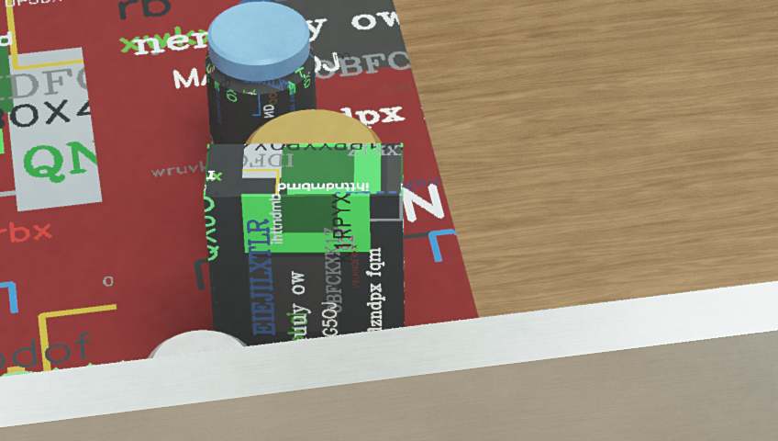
Distance of the box @ 305,239 relative to the point at 229,101, in feet? Number only.
Answer:
0.6
Estimate depth: the box @ 305,239. [feet] Number only.
Answer:
4.5
Please determine how far apart the point at 294,56 and the point at 42,21 are. [feet] Number only.
Answer:
0.9
